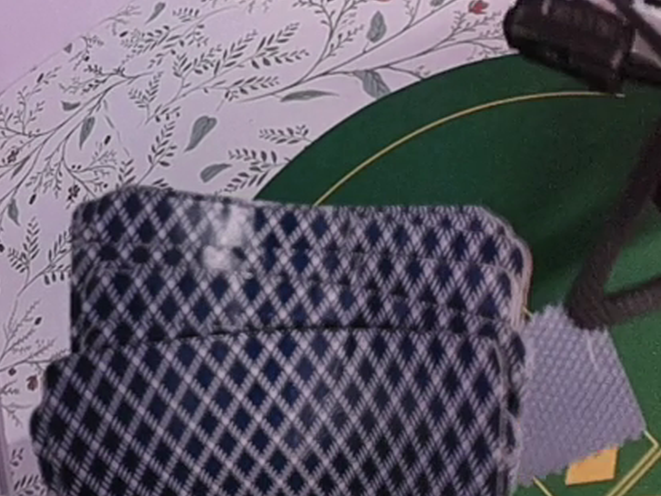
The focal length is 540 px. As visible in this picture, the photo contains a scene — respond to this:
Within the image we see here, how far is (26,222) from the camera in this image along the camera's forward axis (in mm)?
399

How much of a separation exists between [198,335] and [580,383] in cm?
18.7

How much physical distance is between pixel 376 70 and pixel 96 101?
0.244 m

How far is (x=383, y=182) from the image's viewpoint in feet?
1.052

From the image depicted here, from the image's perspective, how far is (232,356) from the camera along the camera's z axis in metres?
0.060

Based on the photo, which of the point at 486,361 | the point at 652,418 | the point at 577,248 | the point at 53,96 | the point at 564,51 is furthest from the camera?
the point at 53,96

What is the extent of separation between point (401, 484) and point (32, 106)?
1.704 feet

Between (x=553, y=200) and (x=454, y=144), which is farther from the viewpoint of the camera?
(x=454, y=144)

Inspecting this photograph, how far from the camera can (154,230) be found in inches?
2.50

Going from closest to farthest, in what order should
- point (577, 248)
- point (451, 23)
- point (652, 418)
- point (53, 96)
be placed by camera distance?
point (652, 418) → point (577, 248) → point (451, 23) → point (53, 96)

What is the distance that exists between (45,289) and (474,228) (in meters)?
0.381

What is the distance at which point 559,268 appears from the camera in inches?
10.71

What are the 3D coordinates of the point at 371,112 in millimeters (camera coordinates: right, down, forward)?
(27, -86, 342)

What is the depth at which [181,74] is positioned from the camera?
40.9cm

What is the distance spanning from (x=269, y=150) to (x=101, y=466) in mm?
313

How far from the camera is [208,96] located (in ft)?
1.282

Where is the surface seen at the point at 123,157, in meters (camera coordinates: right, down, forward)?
(-0.158, -0.068, 0.391)

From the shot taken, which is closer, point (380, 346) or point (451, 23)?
point (380, 346)

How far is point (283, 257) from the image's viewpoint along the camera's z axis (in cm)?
6.5

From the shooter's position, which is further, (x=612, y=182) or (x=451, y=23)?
(x=451, y=23)

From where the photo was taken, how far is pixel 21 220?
1.313 feet

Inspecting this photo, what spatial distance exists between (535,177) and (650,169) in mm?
125

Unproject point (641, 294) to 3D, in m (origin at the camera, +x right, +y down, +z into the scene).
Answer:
(0.116, 0.020, 0.182)
